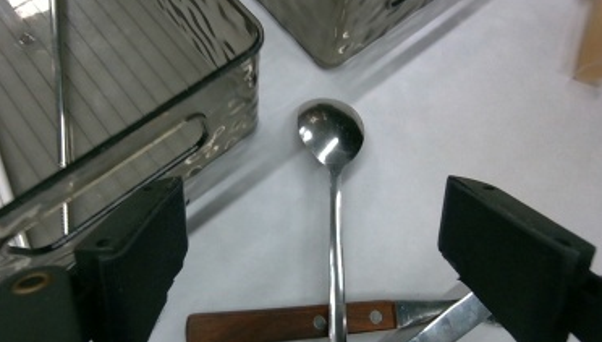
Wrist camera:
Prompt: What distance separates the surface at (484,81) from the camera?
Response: Approximately 22.4 cm.

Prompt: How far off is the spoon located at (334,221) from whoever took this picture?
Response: That's 18.2 cm.

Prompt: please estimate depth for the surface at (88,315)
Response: Close to 6.2 cm.

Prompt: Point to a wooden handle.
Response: (284,323)

